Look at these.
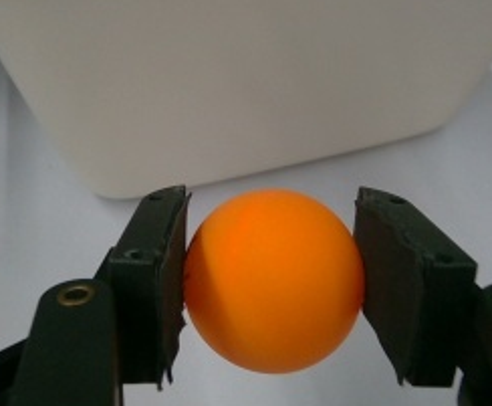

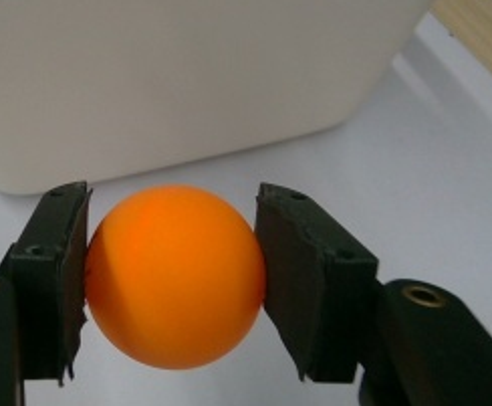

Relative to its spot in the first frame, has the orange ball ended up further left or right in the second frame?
Left.
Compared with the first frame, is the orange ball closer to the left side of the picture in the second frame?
Yes.
